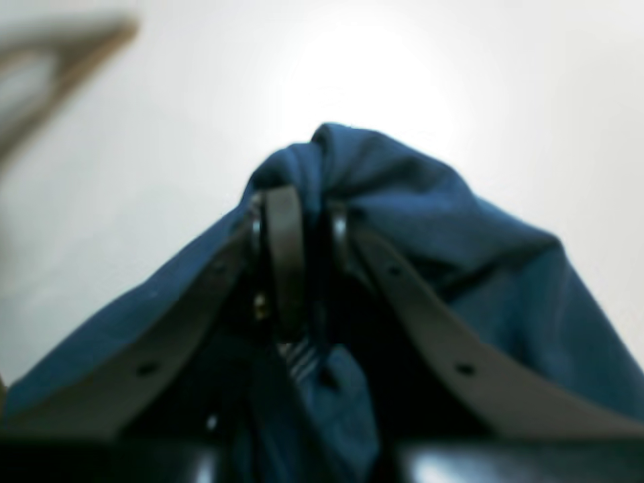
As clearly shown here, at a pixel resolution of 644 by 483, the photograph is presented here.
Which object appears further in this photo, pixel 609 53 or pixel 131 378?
pixel 609 53

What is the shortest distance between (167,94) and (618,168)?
254 millimetres

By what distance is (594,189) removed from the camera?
20.8 centimetres

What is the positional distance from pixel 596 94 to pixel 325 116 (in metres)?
0.16

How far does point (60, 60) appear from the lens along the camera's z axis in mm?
191

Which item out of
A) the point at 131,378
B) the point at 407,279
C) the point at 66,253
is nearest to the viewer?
the point at 131,378

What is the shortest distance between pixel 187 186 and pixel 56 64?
10.0 centimetres

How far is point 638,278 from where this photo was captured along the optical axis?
0.20 metres

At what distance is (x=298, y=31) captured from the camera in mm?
210

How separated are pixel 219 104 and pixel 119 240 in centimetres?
8.8

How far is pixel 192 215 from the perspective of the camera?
0.18m

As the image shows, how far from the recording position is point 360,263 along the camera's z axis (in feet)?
0.29

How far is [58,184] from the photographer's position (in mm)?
178

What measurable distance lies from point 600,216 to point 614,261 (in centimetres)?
2.5

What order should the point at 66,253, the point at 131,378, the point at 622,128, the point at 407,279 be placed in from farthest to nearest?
the point at 622,128, the point at 66,253, the point at 407,279, the point at 131,378

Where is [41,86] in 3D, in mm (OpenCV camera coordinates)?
(-148, -82, 187)

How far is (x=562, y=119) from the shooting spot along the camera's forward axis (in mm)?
216

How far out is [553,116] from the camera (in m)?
0.21

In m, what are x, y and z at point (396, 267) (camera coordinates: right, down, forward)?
(0.017, 0.006, 0.085)

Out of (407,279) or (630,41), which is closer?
(407,279)

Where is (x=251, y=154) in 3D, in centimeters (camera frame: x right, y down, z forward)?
(-3.7, -4.6, 19.2)

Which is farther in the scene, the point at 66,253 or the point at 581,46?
the point at 581,46

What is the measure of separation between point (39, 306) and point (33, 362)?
25 mm
